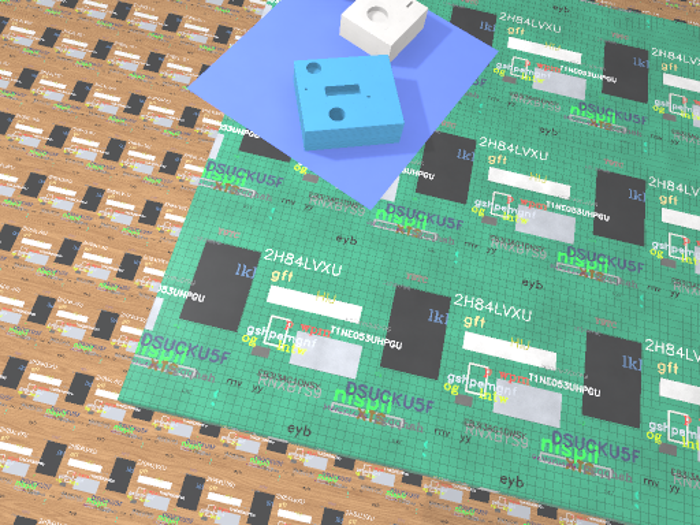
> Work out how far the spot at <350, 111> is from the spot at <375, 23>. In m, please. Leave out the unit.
0.205
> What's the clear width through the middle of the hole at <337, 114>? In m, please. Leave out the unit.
0.028
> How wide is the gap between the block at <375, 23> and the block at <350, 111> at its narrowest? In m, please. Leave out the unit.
0.025
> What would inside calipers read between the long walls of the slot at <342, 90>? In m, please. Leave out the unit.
0.020
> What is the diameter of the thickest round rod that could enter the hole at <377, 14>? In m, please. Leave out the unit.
0.039
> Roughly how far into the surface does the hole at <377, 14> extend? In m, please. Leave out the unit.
0.011
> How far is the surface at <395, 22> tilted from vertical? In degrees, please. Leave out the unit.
89
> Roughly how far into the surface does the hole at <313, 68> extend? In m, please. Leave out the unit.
0.013
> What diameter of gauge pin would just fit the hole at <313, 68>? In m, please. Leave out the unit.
0.026
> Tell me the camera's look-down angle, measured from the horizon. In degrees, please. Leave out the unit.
66
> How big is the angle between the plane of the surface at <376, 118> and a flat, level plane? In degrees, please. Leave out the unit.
2
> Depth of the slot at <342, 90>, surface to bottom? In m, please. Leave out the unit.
0.017
